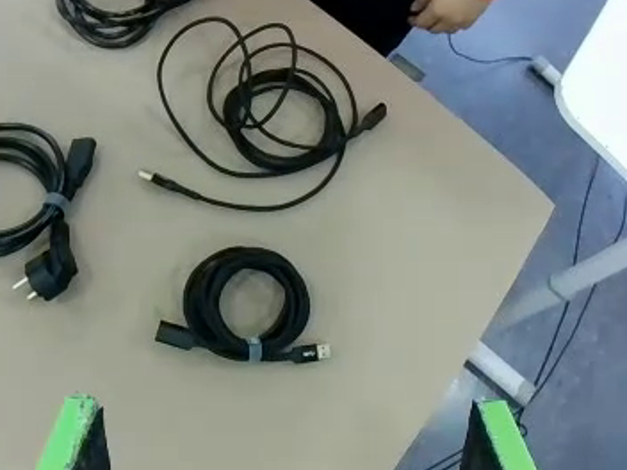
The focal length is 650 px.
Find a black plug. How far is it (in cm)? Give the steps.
Position in the image: (52, 269)
Opposite edges: (33, 298), (69, 241)
Size in pixels = sqrt((69 - 33)^2 + (298 - 241)^2) = 67 px
True size ≈ 5.6 cm
Distance = focal length * true size / size in pixels = 650 * 5.6 / 67 = 54.3 cm
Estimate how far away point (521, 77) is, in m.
1.942
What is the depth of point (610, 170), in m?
1.892
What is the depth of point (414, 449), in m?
1.461
